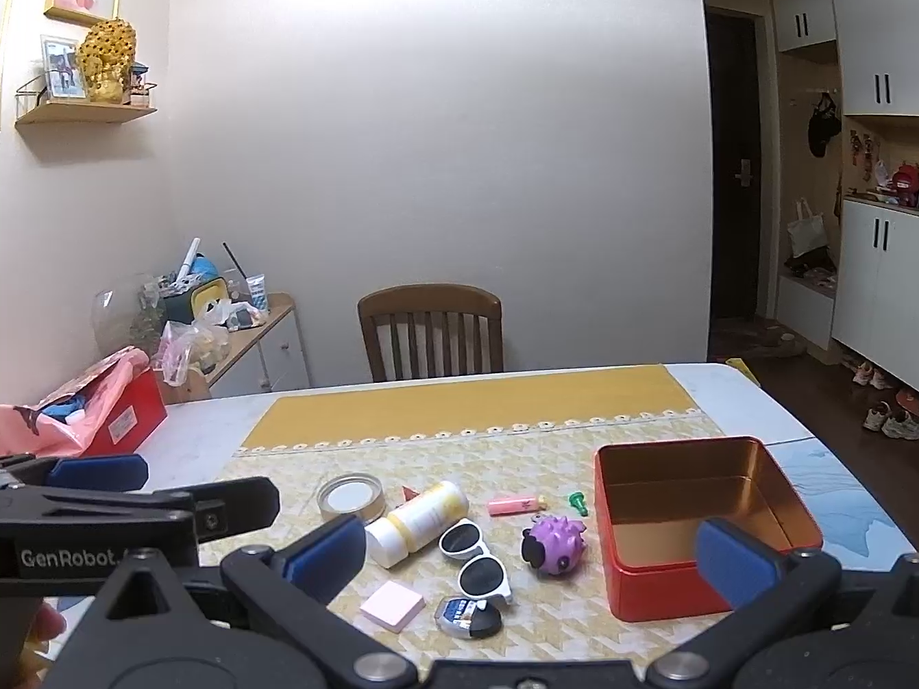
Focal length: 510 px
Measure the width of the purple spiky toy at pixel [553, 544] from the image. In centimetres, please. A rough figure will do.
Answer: Something like 6 cm.
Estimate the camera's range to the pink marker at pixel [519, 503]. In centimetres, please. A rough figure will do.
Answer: 52 cm, roughly.
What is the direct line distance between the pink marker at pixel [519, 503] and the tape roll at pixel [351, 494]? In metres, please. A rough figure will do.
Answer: Around 0.19 m.
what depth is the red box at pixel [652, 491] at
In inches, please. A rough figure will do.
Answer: About 21 in.
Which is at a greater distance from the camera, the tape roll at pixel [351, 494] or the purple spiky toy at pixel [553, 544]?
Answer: The tape roll is further away.
